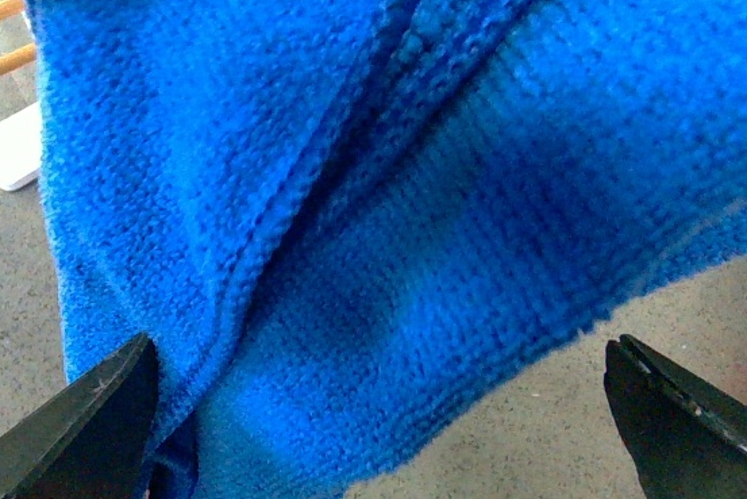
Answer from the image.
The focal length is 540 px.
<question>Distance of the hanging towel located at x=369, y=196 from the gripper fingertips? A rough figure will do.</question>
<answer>4 centimeters.</answer>
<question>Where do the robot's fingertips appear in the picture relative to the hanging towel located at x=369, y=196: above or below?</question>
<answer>Below.</answer>
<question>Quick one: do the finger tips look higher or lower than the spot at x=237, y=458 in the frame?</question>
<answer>Higher.</answer>
